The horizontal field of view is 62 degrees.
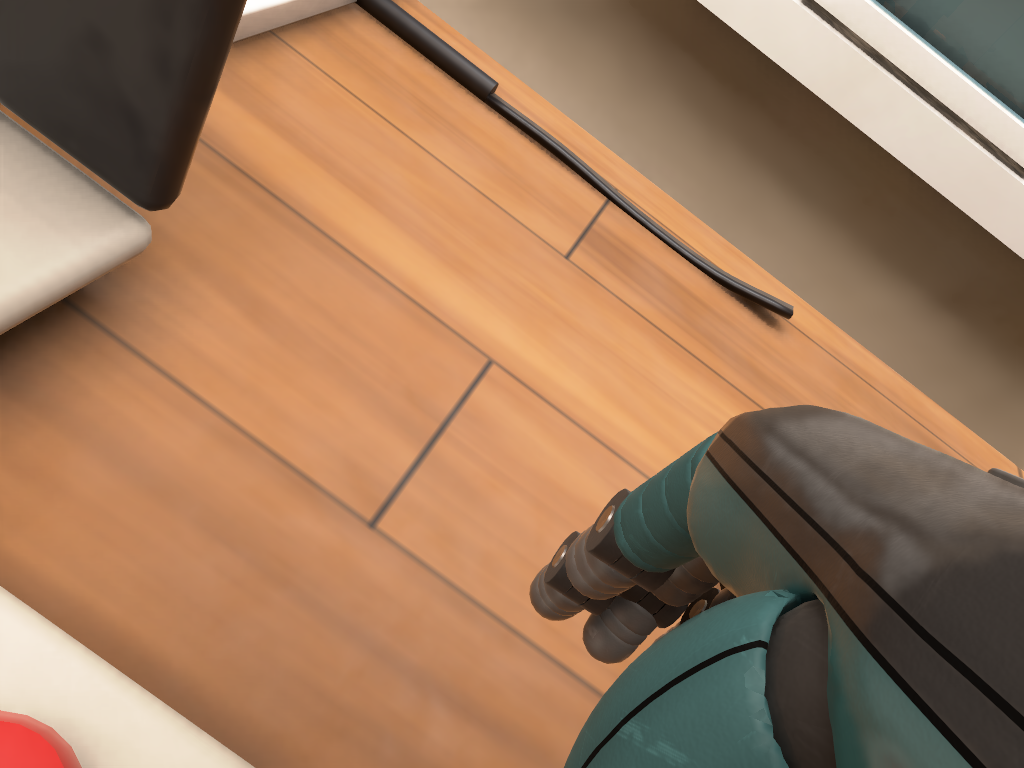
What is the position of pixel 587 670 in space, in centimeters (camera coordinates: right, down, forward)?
(2.8, 10.5, 31.2)

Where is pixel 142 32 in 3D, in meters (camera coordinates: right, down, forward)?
(-0.108, -0.102, 0.247)

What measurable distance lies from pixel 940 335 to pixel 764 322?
2.409 ft

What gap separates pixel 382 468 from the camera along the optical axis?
0.322 metres

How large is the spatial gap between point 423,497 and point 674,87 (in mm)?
945

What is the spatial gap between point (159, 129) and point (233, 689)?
17.0 cm

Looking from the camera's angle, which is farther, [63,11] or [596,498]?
[596,498]

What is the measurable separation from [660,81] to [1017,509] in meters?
1.139

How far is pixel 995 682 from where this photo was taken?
61 mm

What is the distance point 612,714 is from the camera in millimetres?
94

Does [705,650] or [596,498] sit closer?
[705,650]

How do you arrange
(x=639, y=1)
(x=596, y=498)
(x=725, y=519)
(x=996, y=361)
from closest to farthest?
(x=725, y=519) < (x=596, y=498) < (x=639, y=1) < (x=996, y=361)

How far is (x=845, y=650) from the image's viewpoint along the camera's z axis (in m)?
0.075

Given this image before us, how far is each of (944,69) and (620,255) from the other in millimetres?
634

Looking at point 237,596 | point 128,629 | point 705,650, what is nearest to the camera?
point 705,650

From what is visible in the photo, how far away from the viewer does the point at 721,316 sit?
0.546 meters

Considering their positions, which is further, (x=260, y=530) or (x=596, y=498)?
(x=596, y=498)

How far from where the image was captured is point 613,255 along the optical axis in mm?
523

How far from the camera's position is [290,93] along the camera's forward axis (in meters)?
0.452

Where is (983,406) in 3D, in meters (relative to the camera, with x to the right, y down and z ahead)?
(0.670, 0.032, 1.205)

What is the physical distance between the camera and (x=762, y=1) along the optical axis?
942mm

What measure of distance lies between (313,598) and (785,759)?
215 millimetres

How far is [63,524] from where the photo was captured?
0.811 feet
